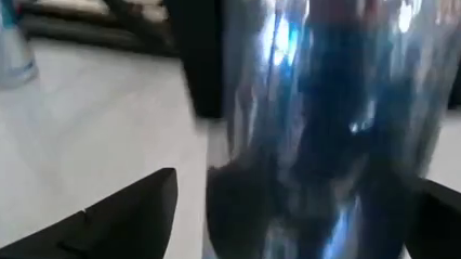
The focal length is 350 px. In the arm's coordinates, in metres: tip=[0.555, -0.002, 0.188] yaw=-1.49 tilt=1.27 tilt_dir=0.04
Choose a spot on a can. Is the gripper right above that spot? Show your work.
Can: pixel (337, 90)
Where the gripper would land: below the picture
Error right in the picture ≈ -0.002 m
Error up in the picture ≈ -0.021 m (measured in the arm's xy plane; from this camera angle, the point appears above the landing spot)
Picture right, in the arm's axes = (cos(yaw), sin(yaw)) = (cos(-1.49), sin(-1.49)) = (0.081, -0.997)
Picture up, in the arm's axes = (-sin(yaw), cos(yaw)) = (0.997, 0.081)
Move = error right × picture right + error up × picture up = -0.002 × (0.081, -0.997) + (-0.021) × (0.997, 0.081) = (-0.021, 0.000) m
Goal = tip + move = (0.555, -0.002) + (-0.021, 0.000) = (0.534, -0.002) m
Distance to move = √((-0.021)² + 0.000²) = 0.021 m
Lined up (within 0.02 m)? 0.021 ≥ 0.02, so no
